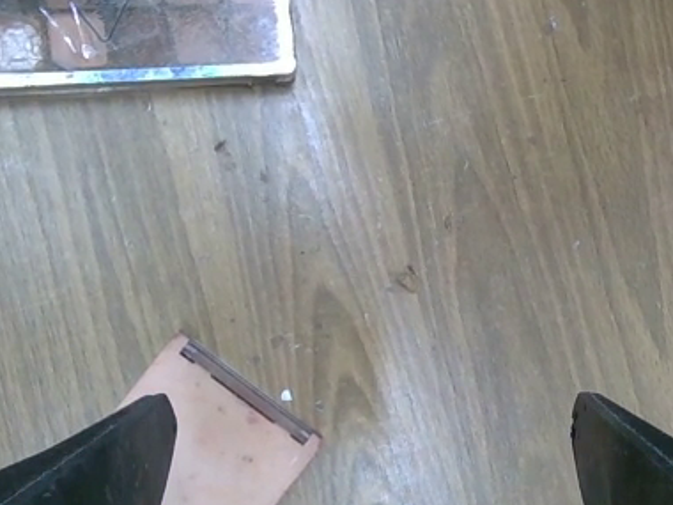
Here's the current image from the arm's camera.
* **left or right from the gripper to the eyeshadow palette located at (0, 15):** left
* **forward reach from the jaw tips to the eyeshadow palette located at (0, 15):** 15.1 cm
